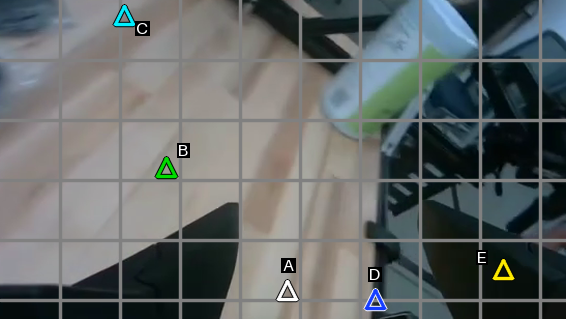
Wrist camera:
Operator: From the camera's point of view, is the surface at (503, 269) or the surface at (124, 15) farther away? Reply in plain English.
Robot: The surface at (124, 15) is farther.
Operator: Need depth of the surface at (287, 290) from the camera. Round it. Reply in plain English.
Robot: That's 32 cm.
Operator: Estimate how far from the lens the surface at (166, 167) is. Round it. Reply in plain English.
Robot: Roughly 33 cm from the viewpoint.
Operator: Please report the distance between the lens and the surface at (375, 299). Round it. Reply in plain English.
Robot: About 38 cm from the camera.
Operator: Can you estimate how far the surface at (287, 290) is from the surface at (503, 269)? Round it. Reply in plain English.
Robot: Straight line: 28 cm.
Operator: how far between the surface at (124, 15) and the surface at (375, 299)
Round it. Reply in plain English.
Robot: Best guess: 45 cm.
